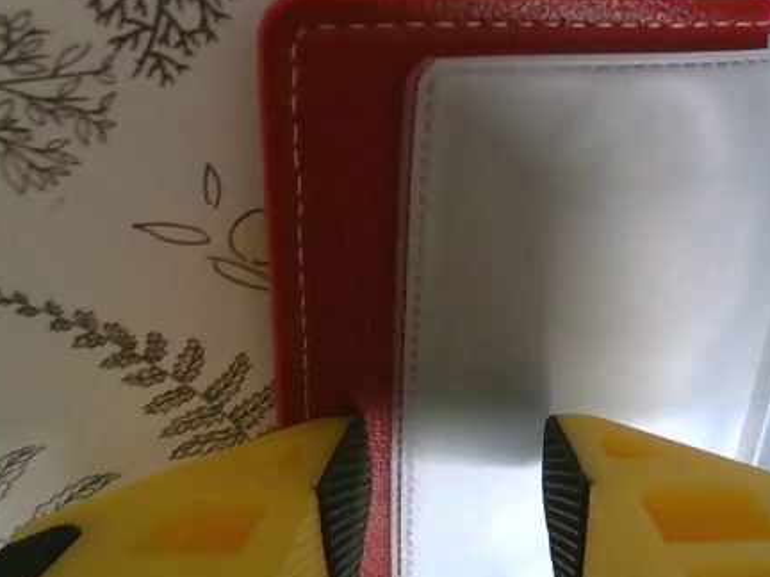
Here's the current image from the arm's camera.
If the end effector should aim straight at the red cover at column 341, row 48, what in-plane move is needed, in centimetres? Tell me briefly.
1.2 cm left and 5.4 cm up in the gripper frame.
